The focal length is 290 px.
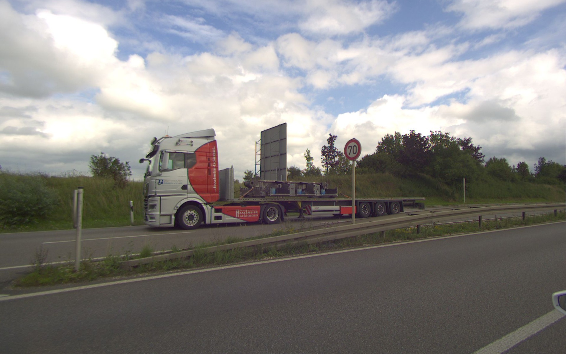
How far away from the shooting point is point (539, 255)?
620 centimetres

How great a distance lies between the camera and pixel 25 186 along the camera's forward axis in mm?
13756

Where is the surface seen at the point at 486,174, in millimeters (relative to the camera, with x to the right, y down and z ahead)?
(40987, -945, 59189)

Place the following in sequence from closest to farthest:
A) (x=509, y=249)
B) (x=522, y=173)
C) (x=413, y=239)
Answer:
(x=509, y=249) → (x=413, y=239) → (x=522, y=173)

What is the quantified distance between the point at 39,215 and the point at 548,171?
107 m

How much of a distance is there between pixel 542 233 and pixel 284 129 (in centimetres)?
1446

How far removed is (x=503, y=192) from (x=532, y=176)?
30.2m

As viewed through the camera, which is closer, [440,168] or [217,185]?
[217,185]

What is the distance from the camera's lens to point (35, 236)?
8.94 meters

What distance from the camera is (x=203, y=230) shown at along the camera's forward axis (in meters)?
10.3

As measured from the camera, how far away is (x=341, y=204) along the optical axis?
15.3 meters

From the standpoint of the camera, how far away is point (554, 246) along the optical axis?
23.4 ft

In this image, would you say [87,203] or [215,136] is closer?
[215,136]

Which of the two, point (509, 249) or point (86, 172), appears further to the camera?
point (86, 172)

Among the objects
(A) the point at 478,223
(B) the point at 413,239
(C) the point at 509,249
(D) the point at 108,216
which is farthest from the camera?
(D) the point at 108,216

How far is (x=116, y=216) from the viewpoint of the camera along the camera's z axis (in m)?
15.6

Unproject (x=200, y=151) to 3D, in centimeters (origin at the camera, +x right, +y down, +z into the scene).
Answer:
(-337, -106, 1151)

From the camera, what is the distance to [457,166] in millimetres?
39594

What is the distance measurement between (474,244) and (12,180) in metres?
18.8

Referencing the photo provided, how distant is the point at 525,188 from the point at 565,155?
25593mm

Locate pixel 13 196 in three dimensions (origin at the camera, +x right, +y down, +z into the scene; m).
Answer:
(-12.09, 0.72, 12.91)

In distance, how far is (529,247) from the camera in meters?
7.18

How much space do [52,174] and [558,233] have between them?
23.7 m
